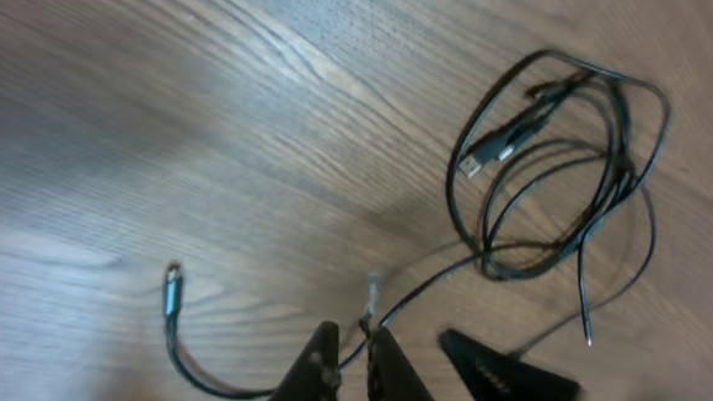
[INFO] nearer of point (17, 169) and point (226, 335): point (17, 169)
[INFO] estimated 3D distance, point (226, 335) to point (103, 69) (cm): 18.6
[INFO] point (347, 105)-to-point (386, 301) depth gap (cm): 8.5
[INFO] farther target (point (321, 53), point (103, 69)): point (321, 53)
[INFO] point (111, 176) observed depth (cm): 21.2
